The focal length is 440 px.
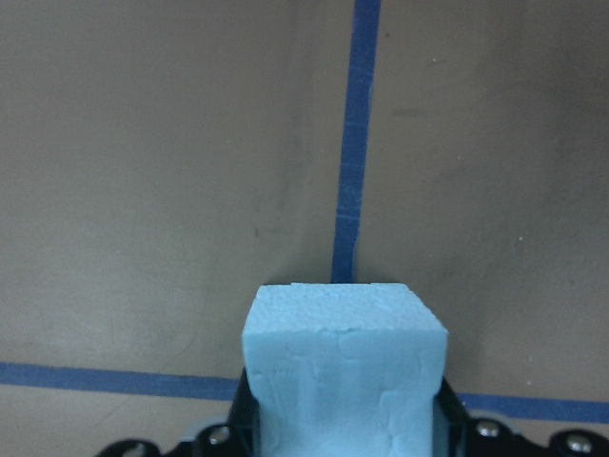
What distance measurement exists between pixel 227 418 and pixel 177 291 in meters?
0.07

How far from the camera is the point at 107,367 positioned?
185mm

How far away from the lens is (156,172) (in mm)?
176

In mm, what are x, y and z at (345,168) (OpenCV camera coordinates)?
(16, -24, 176)

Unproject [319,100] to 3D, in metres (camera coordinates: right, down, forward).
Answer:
(0.005, -0.050, 0.173)

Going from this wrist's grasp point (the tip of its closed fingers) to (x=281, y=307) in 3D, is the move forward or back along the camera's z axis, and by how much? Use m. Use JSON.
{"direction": "back", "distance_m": 0.020}

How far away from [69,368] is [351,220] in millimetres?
133

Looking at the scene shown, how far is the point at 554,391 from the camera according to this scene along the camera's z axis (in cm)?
18.9

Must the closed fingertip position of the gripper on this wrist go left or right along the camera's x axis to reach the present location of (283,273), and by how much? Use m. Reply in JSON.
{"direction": "left", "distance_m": 0.021}

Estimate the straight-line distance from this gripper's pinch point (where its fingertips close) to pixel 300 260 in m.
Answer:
0.05

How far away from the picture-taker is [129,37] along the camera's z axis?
169 millimetres

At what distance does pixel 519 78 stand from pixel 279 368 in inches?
5.60

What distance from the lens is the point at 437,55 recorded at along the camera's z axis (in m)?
0.17

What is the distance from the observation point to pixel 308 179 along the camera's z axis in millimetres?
177

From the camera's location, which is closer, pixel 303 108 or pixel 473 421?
pixel 473 421

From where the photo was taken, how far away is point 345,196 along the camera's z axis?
0.18 meters

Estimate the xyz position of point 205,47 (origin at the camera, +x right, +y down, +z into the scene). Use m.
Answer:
(-0.039, -0.070, 0.170)

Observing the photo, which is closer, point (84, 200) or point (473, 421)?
point (473, 421)

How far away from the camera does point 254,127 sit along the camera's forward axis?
0.570 ft

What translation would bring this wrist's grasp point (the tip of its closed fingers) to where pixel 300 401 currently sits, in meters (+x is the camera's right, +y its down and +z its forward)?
(-0.013, -0.010, -0.037)

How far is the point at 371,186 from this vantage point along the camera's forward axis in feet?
0.58

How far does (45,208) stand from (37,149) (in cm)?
2.3

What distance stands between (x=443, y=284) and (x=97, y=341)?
14.5 cm

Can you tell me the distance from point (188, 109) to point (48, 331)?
0.356 feet
